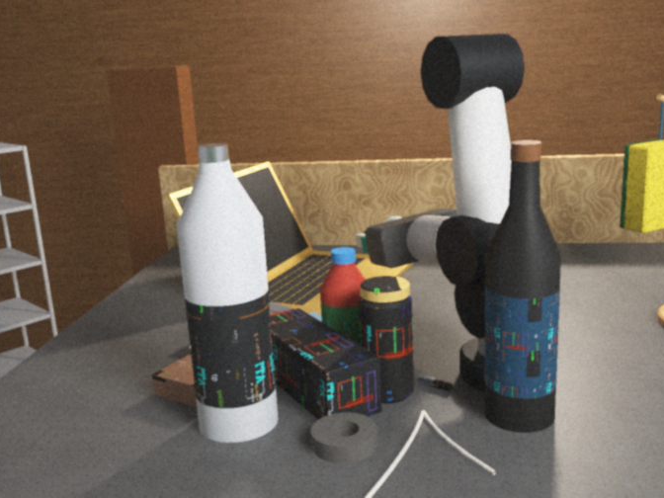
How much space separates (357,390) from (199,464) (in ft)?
0.603

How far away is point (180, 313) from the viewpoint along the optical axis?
1.159 metres

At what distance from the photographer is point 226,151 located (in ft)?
2.379

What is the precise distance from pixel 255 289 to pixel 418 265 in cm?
65.0

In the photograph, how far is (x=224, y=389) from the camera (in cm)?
75.3

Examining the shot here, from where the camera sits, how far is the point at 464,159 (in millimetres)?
824

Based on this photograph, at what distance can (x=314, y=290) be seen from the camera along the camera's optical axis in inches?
46.96

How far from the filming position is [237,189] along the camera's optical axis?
0.728 m

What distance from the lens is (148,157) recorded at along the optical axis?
2098 mm

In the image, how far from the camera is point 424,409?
816mm

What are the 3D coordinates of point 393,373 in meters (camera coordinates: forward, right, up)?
(0.818, 0.070, -0.142)

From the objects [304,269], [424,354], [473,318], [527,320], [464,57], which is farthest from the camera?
[304,269]

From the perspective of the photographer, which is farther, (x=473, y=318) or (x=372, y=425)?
(x=473, y=318)

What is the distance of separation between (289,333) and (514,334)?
0.279m

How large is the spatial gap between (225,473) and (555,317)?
36.8 centimetres

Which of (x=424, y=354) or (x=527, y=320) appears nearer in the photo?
(x=527, y=320)

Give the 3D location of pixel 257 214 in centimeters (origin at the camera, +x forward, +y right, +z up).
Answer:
(74.0, -7.7, 3.5)
